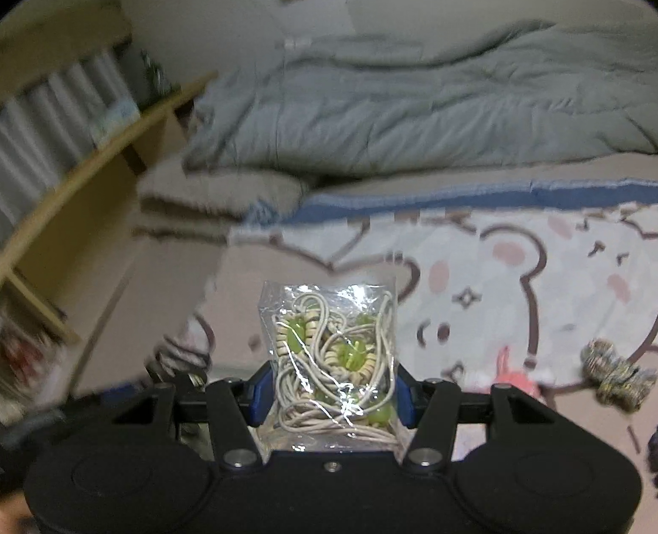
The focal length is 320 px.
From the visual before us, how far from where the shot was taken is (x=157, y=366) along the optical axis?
0.704ft

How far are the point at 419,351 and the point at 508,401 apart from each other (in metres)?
0.28

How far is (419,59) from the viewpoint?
701 millimetres

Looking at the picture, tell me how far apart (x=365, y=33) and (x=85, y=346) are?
1211 mm

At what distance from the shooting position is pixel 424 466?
0.163 feet

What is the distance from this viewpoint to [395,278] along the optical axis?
0.42 metres

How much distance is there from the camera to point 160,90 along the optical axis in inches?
38.09

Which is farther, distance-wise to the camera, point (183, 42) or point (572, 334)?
point (183, 42)

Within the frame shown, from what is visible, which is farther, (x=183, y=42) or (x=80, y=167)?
(x=183, y=42)

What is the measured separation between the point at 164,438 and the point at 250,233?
53.0 cm

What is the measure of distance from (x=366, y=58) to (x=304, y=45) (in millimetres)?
194

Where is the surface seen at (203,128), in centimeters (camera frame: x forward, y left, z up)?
(57.3, 25.8, 28.9)

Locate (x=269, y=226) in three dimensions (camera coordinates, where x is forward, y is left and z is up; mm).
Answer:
(580, 111, 77)

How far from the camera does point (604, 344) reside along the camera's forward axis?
0.731 feet

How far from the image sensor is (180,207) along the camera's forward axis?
0.69m

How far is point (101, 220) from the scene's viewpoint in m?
0.83

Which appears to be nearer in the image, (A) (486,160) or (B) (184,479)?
(B) (184,479)

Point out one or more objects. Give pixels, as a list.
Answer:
- patterned scrunchie (616, 378)
- spiral clip (181, 361)
